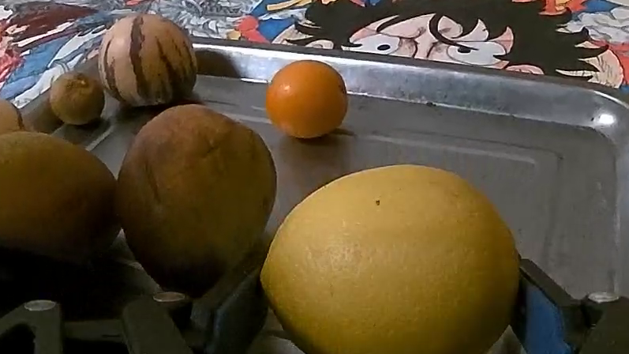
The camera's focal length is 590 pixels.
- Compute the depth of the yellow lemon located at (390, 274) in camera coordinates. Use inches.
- Approximately 4.3 inches
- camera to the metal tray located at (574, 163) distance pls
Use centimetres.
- Approximately 23.5 centimetres
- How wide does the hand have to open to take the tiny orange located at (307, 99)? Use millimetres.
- Approximately 35 millimetres
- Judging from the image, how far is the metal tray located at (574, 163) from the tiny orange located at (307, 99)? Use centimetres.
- Approximately 11.4 centimetres
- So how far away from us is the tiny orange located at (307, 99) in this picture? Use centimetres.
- Approximately 24.3 centimetres
